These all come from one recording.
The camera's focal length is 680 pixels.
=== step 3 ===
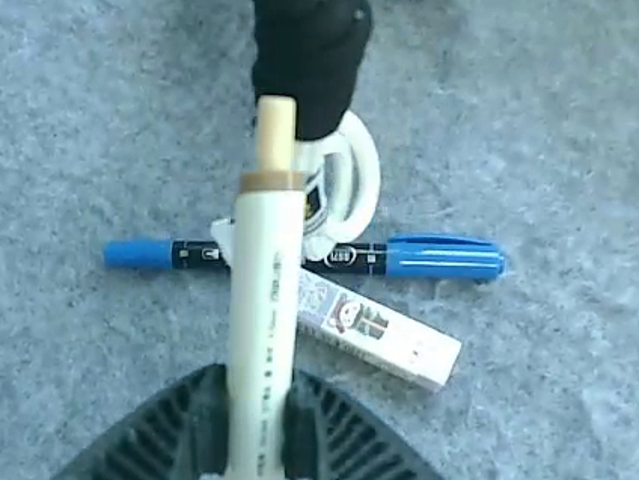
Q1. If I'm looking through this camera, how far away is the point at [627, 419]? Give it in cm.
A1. around 22.6 centimetres

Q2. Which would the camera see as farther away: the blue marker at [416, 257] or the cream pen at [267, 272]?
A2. the blue marker

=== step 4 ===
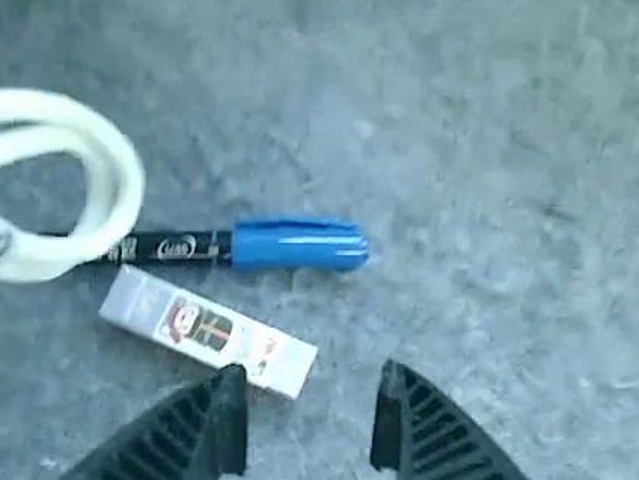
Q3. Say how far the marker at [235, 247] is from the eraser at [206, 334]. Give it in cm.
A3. around 2.8 centimetres

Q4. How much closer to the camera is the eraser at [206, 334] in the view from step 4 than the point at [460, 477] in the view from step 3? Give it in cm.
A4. 2.9 centimetres

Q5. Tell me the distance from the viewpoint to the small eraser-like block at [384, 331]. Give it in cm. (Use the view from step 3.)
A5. around 22.4 centimetres

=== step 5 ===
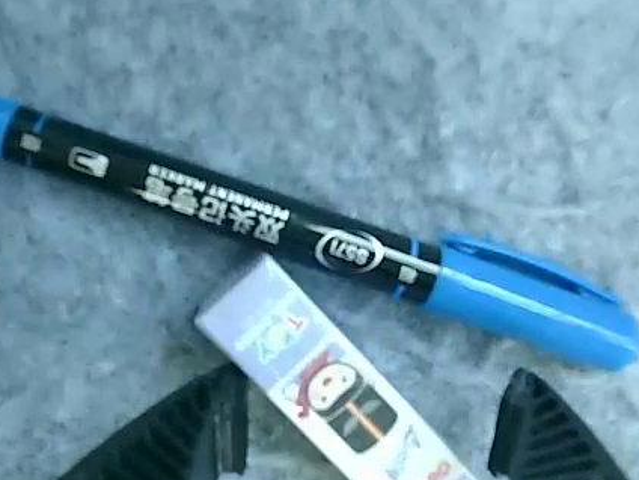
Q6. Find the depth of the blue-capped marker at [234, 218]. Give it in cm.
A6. around 11.8 centimetres

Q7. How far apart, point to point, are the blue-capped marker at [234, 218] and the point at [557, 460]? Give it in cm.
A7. around 6.3 centimetres

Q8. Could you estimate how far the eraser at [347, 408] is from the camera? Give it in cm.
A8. around 11.6 centimetres

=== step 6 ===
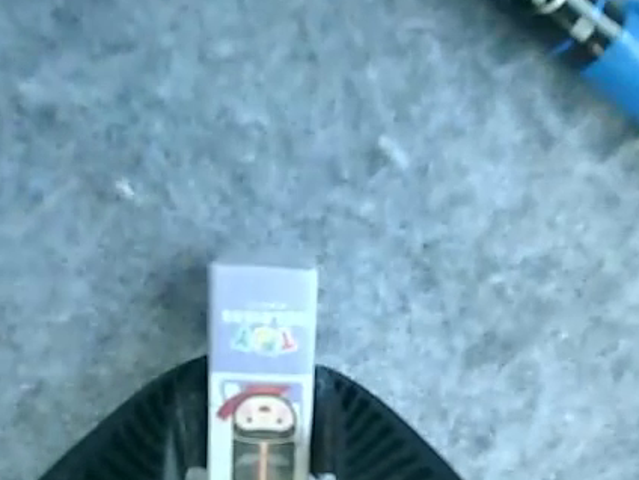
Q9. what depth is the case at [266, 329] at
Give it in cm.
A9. around 10.6 centimetres

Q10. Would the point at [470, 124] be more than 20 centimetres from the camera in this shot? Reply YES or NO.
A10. NO

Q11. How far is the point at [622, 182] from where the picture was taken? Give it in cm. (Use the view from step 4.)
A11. around 22.6 centimetres

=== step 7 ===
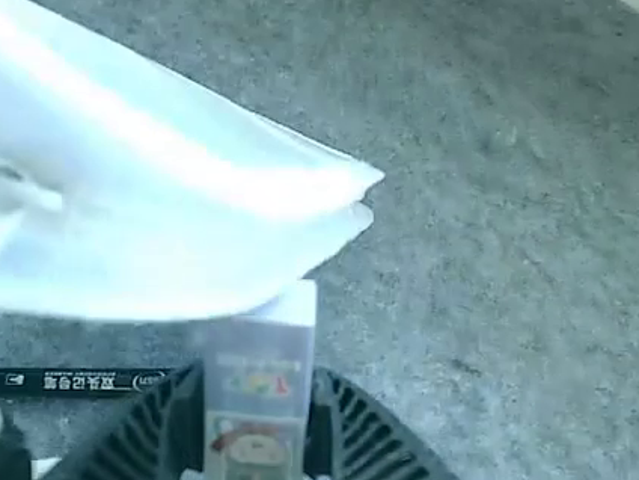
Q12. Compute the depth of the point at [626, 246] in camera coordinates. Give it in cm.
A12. around 30.8 centimetres

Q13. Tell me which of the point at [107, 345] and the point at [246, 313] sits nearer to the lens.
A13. the point at [246, 313]

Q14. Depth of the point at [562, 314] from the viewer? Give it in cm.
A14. around 28.6 centimetres

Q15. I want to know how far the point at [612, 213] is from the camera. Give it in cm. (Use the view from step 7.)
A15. around 31.6 centimetres

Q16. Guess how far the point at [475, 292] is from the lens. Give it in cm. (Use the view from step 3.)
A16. around 24.4 centimetres

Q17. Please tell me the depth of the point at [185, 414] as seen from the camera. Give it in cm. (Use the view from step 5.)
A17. around 10.8 centimetres

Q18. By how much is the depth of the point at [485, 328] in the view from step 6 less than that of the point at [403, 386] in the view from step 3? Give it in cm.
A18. 9.9 centimetres

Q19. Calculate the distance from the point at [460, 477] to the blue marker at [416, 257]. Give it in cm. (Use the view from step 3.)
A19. around 7.4 centimetres

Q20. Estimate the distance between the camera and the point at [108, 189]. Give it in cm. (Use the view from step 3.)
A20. around 26.2 centimetres

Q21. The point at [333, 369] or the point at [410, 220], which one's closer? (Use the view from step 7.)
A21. the point at [333, 369]

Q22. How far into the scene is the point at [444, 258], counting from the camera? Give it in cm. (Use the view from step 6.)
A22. around 12.9 centimetres

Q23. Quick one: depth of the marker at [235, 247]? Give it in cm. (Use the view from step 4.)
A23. around 20.3 centimetres

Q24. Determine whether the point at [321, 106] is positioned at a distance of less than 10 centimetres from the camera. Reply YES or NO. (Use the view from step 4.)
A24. NO

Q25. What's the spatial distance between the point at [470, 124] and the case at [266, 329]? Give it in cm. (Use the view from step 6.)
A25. around 5.2 centimetres

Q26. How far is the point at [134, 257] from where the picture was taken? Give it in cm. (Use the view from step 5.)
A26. around 12.4 centimetres

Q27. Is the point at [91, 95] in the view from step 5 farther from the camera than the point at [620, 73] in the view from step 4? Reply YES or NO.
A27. NO

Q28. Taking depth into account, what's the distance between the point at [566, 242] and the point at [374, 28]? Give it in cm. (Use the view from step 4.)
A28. around 9.6 centimetres

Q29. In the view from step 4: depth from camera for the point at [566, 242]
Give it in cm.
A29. around 22.0 centimetres

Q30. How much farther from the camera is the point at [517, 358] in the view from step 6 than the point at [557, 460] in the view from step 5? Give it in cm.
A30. 3.7 centimetres

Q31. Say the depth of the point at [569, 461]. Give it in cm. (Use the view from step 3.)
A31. around 22.1 centimetres

